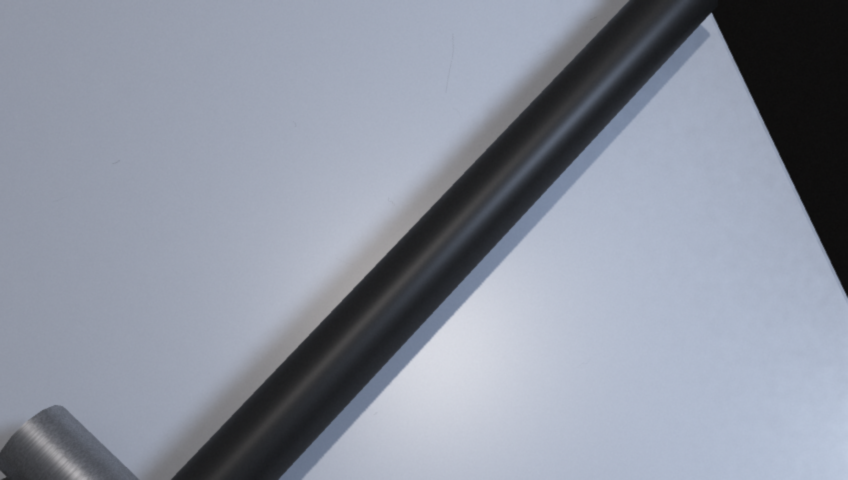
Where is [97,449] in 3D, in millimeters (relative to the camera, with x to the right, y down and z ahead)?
(-101, 65, 391)

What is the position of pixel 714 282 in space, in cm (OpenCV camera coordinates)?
(10.0, 1.5, 43.4)

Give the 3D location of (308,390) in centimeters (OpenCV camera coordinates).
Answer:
(-3.6, 4.7, 39.2)

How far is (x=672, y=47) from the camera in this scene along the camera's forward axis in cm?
44.3

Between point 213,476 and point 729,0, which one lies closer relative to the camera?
point 213,476

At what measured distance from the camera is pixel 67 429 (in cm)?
39.1

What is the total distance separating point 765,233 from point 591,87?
0.264ft

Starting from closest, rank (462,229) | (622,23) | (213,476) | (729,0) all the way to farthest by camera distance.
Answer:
(213,476) < (462,229) < (622,23) < (729,0)

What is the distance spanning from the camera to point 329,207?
1.453ft

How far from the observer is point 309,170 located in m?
0.448

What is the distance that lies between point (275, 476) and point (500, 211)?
11.2 centimetres

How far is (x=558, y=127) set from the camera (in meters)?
0.424

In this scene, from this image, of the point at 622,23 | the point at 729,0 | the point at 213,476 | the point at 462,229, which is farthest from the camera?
the point at 729,0

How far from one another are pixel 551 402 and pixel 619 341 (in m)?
0.032

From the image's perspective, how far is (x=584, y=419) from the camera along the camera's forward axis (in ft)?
1.370

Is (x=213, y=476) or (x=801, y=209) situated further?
(x=801, y=209)

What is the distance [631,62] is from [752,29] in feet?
1.069

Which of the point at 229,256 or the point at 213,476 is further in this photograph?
the point at 229,256

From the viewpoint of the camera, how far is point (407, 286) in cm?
40.4

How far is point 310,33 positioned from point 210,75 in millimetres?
40

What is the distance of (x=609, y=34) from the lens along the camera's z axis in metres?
0.438

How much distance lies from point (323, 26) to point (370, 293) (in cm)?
11.7

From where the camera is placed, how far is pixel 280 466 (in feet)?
1.282
